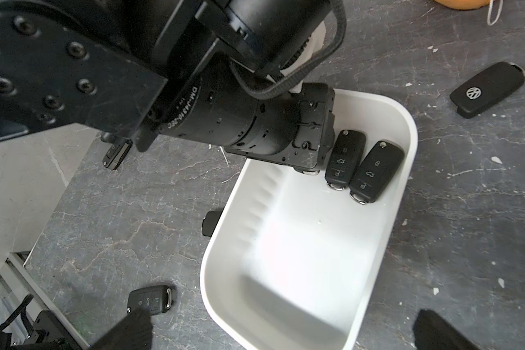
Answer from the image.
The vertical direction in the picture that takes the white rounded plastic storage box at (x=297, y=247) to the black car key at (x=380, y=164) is up.
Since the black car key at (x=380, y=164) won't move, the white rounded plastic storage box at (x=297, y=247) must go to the right in the image to meet it.
